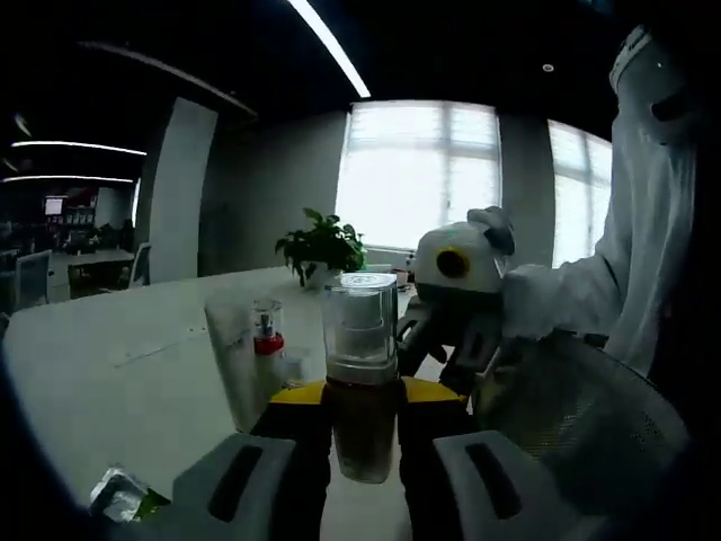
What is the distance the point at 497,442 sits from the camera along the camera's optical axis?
4.8cm

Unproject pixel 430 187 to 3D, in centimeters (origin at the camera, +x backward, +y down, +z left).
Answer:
(-235.4, -88.3, -69.2)

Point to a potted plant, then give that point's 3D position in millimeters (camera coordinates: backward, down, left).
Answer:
[321,242], at (-990, -120, 183)

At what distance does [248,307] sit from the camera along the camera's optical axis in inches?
8.20

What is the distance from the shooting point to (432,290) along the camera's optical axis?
7.87 inches

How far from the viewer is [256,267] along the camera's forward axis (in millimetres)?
2937

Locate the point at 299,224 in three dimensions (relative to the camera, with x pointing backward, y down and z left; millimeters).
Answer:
(-2737, -553, 787)

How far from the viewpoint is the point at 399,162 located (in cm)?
241.8

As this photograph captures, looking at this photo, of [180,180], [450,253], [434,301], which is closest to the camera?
[450,253]

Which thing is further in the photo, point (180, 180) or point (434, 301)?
point (180, 180)

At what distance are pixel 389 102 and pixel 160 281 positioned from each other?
3.423 m

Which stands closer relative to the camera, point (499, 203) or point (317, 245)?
point (317, 245)

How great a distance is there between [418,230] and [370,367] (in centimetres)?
245.5

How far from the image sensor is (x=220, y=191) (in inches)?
119.52

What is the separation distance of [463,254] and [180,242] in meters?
3.106

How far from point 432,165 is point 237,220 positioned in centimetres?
262.8

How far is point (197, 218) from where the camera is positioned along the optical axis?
2424 mm

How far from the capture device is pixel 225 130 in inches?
118.85
